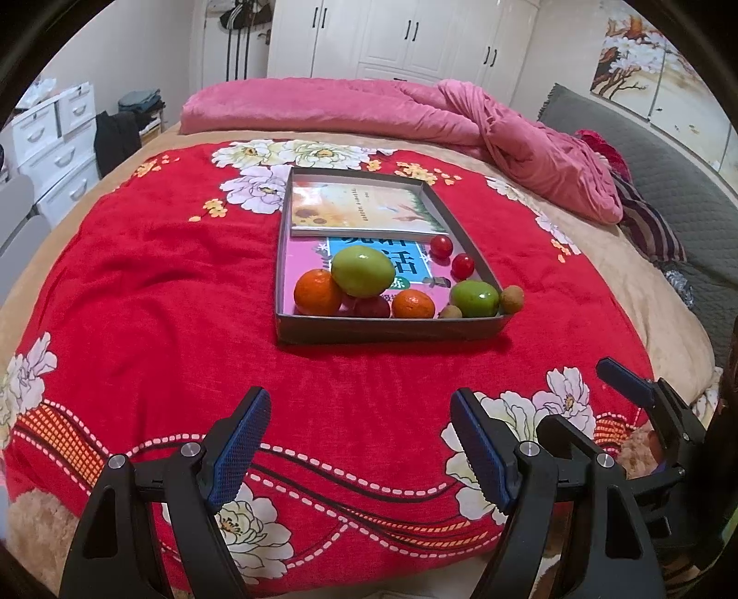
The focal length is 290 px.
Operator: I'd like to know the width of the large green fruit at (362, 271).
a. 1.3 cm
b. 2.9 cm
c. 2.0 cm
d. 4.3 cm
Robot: d. 4.3 cm
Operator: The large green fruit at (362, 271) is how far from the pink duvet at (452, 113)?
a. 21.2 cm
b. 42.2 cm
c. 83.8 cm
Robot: c. 83.8 cm
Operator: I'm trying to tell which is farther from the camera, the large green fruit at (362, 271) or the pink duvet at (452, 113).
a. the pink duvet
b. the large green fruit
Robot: a. the pink duvet
